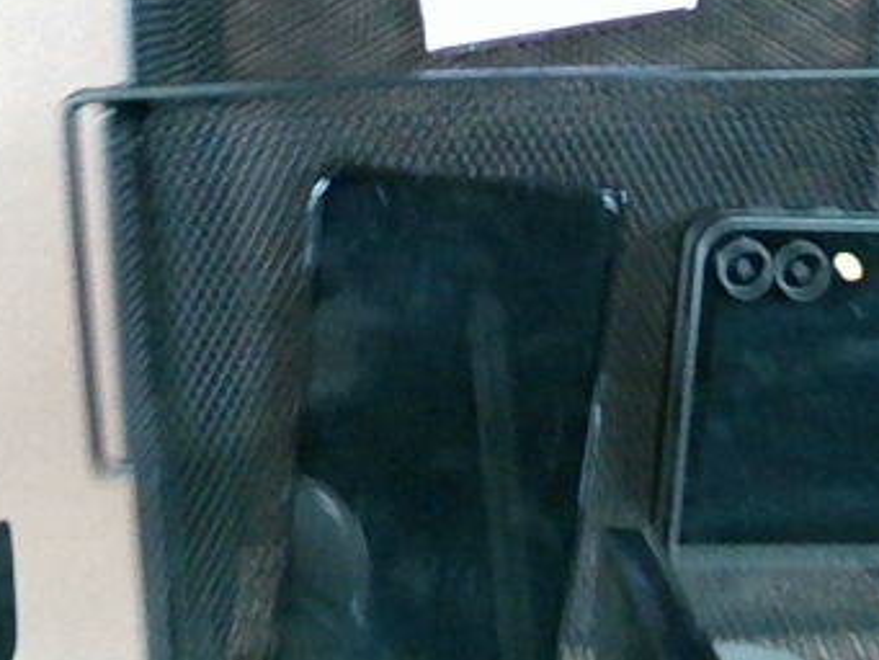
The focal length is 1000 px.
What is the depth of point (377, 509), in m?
0.235
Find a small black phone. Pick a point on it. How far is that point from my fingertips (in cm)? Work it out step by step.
Where the fingertips would meet: pixel (314, 553), depth: about 16.4 cm
Small black phone: pixel (828, 328), depth: about 22.8 cm
Forward = object depth - fingertip depth = 22.8 - 16.4 = 6.4 cm
Right of the fingertips: about 11.4 cm
Down from the fingertips: about -2.8 cm
Straight-line distance = sqrt(forward^2 + right^2 + down^2) = sqrt(6.4^2 + 11.4^2 + (-2.8)^2) = 13.4 cm
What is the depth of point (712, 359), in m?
0.229
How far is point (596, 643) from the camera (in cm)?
14.8
